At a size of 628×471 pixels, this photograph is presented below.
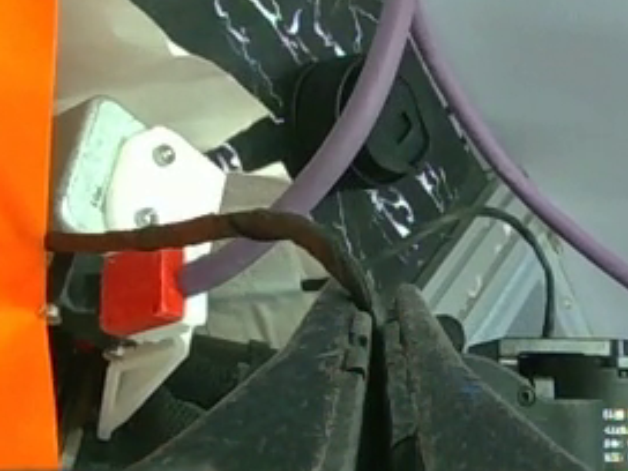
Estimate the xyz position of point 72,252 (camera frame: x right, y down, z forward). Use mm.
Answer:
(-53, 3, 228)

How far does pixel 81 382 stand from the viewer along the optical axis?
0.879ft

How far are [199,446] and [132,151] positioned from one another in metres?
0.166

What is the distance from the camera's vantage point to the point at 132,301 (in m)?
0.230

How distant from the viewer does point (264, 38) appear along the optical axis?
644 millimetres

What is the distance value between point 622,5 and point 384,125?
0.695 ft

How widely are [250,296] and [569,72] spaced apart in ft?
1.726

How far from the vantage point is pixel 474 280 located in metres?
0.788

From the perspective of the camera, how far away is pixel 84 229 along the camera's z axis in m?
0.230

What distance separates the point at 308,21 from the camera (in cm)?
68.0

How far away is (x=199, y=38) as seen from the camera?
23.71 inches

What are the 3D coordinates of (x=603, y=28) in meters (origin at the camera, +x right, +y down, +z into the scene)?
(0.216, -0.154, 0.720)

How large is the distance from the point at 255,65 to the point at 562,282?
0.389 metres

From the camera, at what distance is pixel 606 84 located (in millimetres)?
747

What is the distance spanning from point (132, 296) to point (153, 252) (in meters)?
0.011

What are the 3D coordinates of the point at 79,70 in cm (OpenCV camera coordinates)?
(-5.9, -4.3, 25.9)

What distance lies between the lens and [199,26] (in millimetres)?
603
